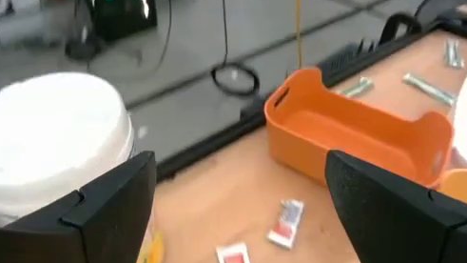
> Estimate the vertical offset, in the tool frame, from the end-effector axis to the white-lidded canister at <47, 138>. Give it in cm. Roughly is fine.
down by 3 cm
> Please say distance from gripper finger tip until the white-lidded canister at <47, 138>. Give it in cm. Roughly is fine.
14 cm
